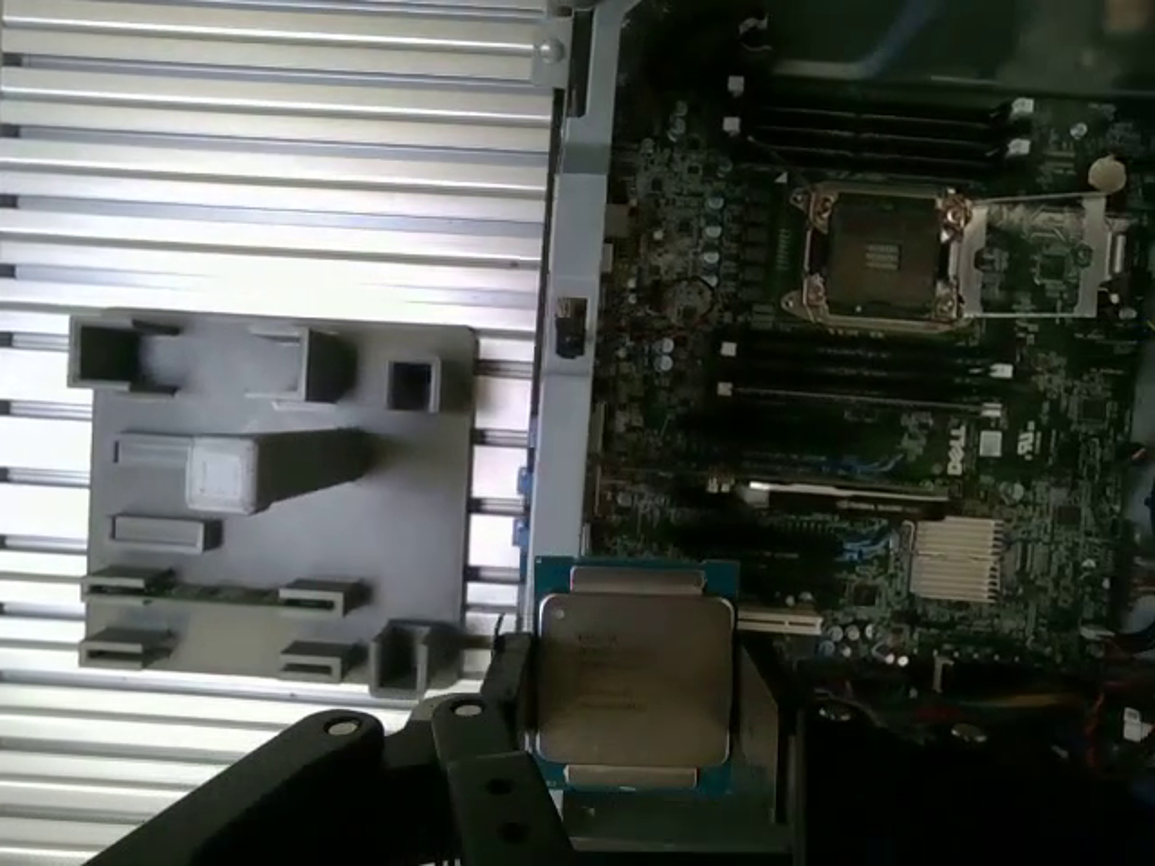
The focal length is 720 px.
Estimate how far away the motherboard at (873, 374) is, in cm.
38.6
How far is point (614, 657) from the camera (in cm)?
15.6
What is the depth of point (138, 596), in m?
0.39
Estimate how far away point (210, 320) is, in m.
0.40
